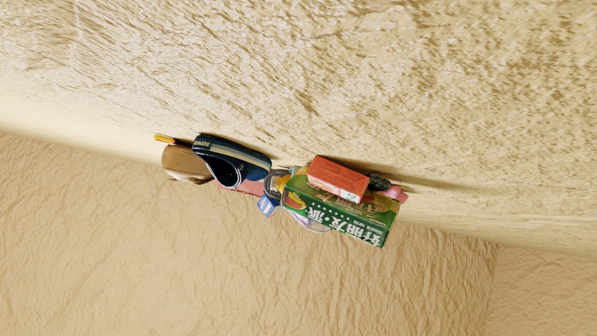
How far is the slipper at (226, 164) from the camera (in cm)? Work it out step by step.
Edges: (192, 145), (267, 175)
True size across the view ~ 18.0 cm
Size in pixels = sqrt((267 - 192)**2 + (175 - 145)**2) = 81 px
Focal length ~ 430 px
Depth = focal length * true size / size in pixels = 430 * 18.0 / 81 = 95.6 cm
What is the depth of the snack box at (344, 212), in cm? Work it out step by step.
Edges: (286, 182), (391, 225)
True size across the view ~ 24.6 cm
Size in pixels = sqrt((391 - 286)**2 + (225 - 182)**2) = 113 px
Depth = focal length * true size / size in pixels = 430 * 24.6 / 113 = 93.6 cm
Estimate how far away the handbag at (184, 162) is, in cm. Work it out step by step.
Edges: (162, 167), (213, 177)
True size across the view ~ 13.8 cm
Size in pixels = sqrt((213 - 162)**2 + (177 - 167)**2) = 52 px
Depth = focal length * true size / size in pixels = 430 * 13.8 / 52 = 114.1 cm
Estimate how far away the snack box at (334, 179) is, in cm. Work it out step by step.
Edges: (308, 167), (365, 191)
True size across the view ~ 12.4 cm
Size in pixels = sqrt((365 - 308)**2 + (191 - 167)**2) = 62 px
Depth = focal length * true size / size in pixels = 430 * 12.4 / 62 = 86.0 cm
